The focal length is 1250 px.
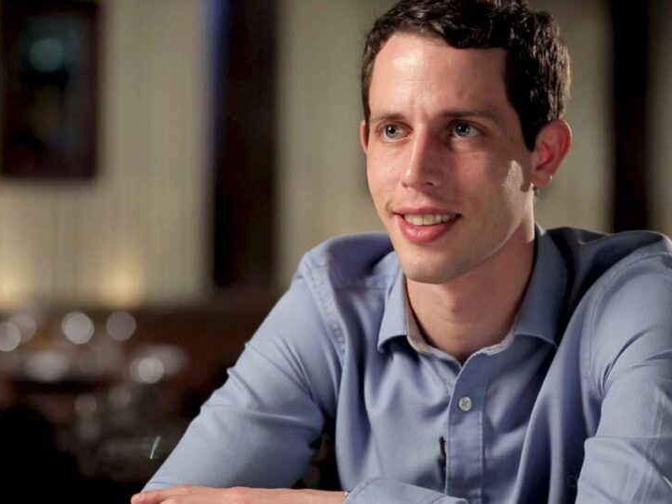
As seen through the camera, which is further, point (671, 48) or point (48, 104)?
point (671, 48)

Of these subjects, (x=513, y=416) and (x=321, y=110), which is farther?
(x=321, y=110)

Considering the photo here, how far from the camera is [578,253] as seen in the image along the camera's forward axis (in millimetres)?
1619

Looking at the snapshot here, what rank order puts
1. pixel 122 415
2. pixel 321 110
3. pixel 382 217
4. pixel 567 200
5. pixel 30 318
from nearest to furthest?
pixel 382 217 → pixel 122 415 → pixel 30 318 → pixel 321 110 → pixel 567 200

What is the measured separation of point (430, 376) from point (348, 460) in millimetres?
165

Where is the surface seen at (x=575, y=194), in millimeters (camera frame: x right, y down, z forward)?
(1985, -477, 10343)

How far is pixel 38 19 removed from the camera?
708cm

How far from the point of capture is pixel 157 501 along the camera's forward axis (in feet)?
5.13

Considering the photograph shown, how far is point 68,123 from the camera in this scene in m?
7.26

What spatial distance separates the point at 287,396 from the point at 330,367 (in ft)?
0.22

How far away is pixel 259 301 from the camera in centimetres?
783

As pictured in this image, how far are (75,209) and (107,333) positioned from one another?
820 millimetres

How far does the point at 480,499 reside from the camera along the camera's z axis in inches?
60.4

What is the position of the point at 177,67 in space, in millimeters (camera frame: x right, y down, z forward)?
(-976, -1135, 7748)

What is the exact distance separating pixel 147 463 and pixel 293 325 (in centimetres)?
58

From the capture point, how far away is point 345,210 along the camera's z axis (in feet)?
28.8

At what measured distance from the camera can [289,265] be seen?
27.4 feet

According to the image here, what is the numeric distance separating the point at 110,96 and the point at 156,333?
1429mm

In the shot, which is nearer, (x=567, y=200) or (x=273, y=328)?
(x=273, y=328)

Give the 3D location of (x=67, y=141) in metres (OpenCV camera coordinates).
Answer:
(-1.55, -0.64, 7.27)

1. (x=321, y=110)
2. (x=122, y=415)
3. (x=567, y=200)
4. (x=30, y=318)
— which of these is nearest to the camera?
(x=122, y=415)

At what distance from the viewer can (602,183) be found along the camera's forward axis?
10511 millimetres

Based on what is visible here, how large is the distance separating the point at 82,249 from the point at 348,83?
7.87 feet
